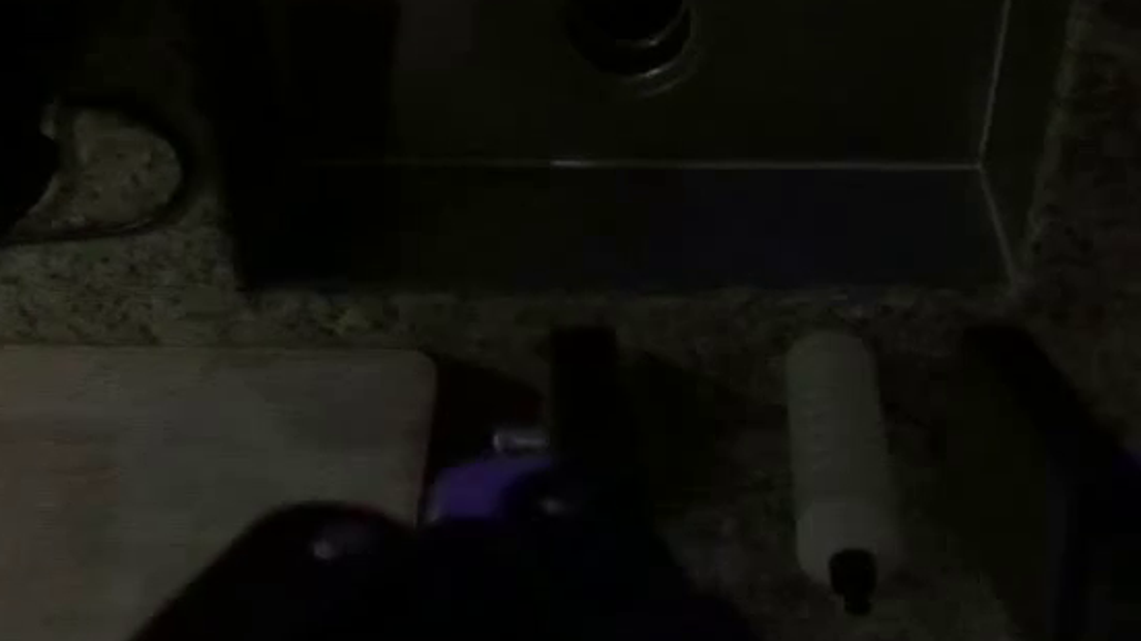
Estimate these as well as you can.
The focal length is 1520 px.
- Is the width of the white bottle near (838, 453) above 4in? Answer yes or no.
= no
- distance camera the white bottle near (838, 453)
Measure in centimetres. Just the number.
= 94.4
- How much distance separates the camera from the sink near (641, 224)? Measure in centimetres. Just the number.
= 108.6
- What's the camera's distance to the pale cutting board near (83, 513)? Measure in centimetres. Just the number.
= 99.5
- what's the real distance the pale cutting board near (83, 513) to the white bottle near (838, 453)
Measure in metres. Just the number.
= 0.489
